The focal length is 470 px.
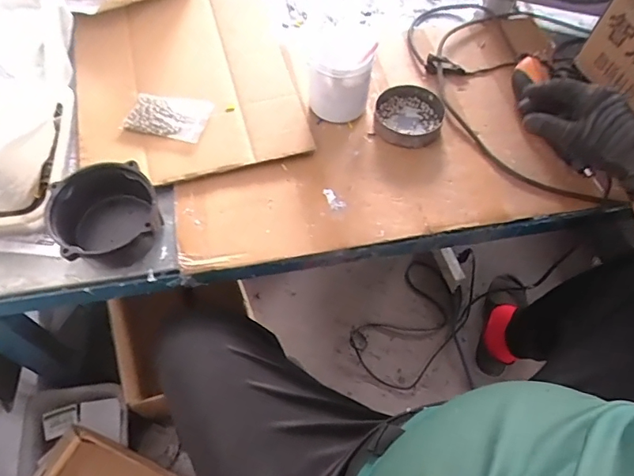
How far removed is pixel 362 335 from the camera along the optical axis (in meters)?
1.149

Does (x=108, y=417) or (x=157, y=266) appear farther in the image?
(x=108, y=417)

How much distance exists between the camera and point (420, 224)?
2.129ft

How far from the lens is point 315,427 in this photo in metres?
0.558

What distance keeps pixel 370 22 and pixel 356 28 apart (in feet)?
0.090

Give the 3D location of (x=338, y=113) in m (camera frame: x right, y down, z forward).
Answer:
(0.034, -0.195, 0.742)

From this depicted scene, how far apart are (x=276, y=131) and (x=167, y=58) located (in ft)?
0.810

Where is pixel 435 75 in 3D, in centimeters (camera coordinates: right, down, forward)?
(19.9, -27.3, 79.8)

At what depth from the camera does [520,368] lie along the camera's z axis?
1.008 m

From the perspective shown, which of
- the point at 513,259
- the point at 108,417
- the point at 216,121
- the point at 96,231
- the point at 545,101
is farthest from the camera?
the point at 513,259

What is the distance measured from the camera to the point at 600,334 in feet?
2.042

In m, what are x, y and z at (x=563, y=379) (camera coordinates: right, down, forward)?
(0.312, 0.180, 0.601)

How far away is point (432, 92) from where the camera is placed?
762mm

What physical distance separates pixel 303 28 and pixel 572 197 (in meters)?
0.560

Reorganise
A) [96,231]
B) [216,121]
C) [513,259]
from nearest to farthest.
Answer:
[96,231] → [216,121] → [513,259]

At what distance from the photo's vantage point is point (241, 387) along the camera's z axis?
0.557 meters

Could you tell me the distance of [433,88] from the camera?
76.6 centimetres

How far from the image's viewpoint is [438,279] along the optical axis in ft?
3.990

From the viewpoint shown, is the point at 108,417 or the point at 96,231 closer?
the point at 96,231

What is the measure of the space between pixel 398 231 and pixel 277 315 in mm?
593

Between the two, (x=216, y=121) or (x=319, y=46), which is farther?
(x=319, y=46)

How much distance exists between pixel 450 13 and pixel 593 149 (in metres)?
0.529

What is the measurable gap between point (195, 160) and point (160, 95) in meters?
0.162
